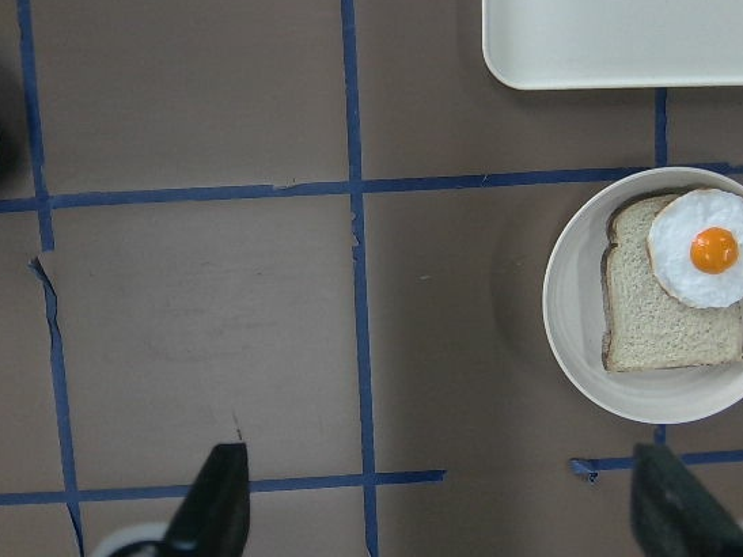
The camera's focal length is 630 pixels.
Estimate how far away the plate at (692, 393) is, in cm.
49.0
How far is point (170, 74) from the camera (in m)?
0.478
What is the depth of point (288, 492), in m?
0.514
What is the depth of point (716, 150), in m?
0.497
